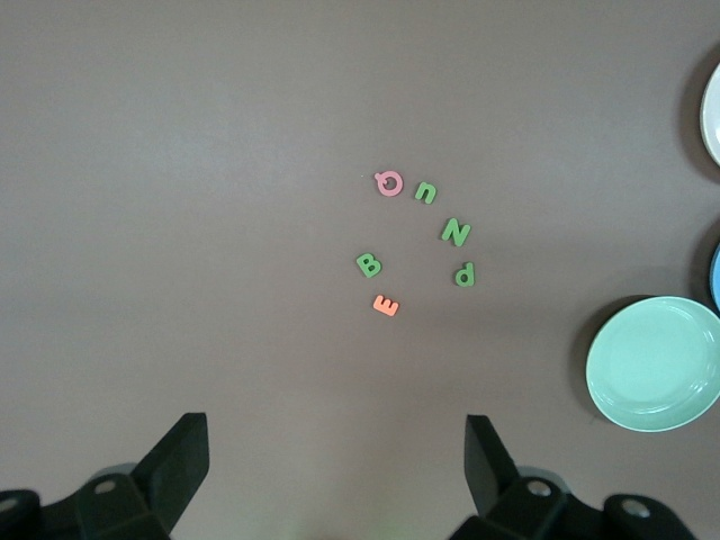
Distance, the spot at pixel (160, 431) to the spot at pixel (297, 138)?
[A] 18.9 inches
[B] 27.7 inches
A

Could you tell me how far apart the spot at pixel (389, 90) and the spot at pixel (655, 164) really are?
[A] 8.1 inches
[B] 14.4 inches
[C] 2.5 inches
[D] 4.5 inches
B

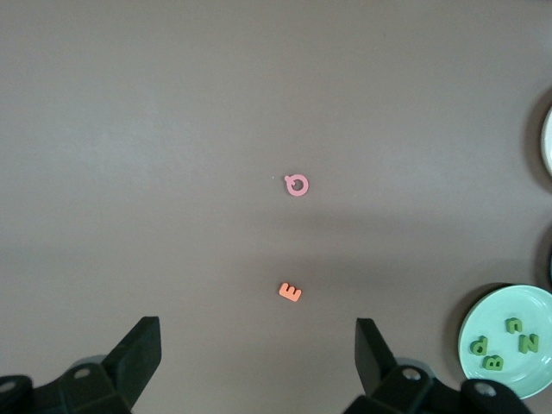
Distance, the spot at pixel (395, 92) to the spot at pixel (34, 37)?
[A] 41.3 inches
[B] 20.6 inches
[C] 165.6 inches
[D] 82.7 inches
B

Could you tell me how far apart the spot at pixel (47, 134) and the spot at pixel (176, 238) really are?
[A] 9.1 inches
[B] 13.3 inches
A

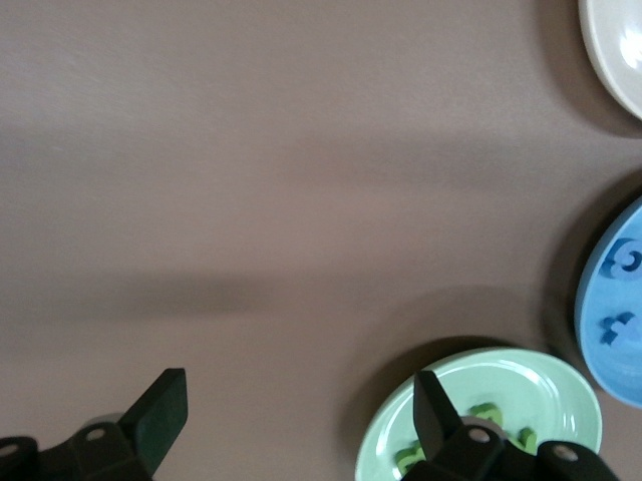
Distance, the spot at pixel (154, 41) to the spot at pixel (45, 105)?
[A] 2.9 inches
[B] 0.5 inches
[C] 0.9 inches
[D] 1.6 inches
A

Could you tell me how far apart the spot at pixel (414, 329) and the spot at pixel (465, 328) really are?
[A] 0.3 inches
[B] 0.2 inches
[C] 1.6 inches
[D] 0.7 inches
C

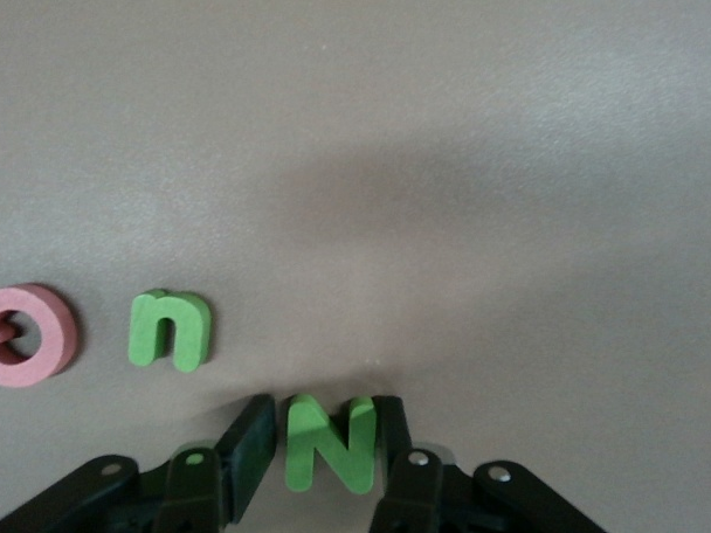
Distance, the spot at pixel (515, 30) to the spot at pixel (63, 69)?
[A] 5.6 inches
[B] 3.3 inches
A

Could you tell me how far apart the spot at pixel (549, 346) and the spot at pixel (163, 227) really are?
[A] 1.9 inches
[B] 1.1 inches
[C] 5.4 inches
[D] 3.2 inches
C

